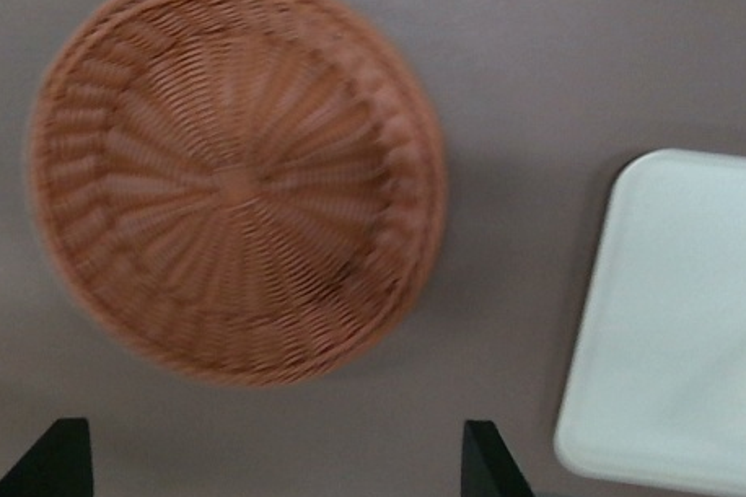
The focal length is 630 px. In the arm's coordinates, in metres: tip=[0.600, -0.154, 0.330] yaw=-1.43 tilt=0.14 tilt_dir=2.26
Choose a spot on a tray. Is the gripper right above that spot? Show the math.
Tray: pixel (691, 316)
Spot straight below the gripper: (358, 197)
Error right in the picture ≈ 0.250 m
Error up in the picture ≈ -0.092 m
Picture right, in the arm's axes = (cos(yaw), sin(yaw)) = (cos(-1.43), sin(-1.43)) = (0.140, -0.990)
Picture up, in the arm's axes = (-sin(yaw), cos(yaw)) = (0.990, 0.140)
Move = error right × picture right + error up × picture up = 0.250 × (0.140, -0.990) + (-0.092) × (0.990, 0.140) = (-0.056, -0.260) m
New position = tip + move = (0.600, -0.154) + (-0.056, -0.260) = (0.544, -0.414) m
Distance to move = √((-0.056)² + (-0.260)²) = 0.266 m
Lined up (within 0.02 m)? 0.266 ≥ 0.02, so no
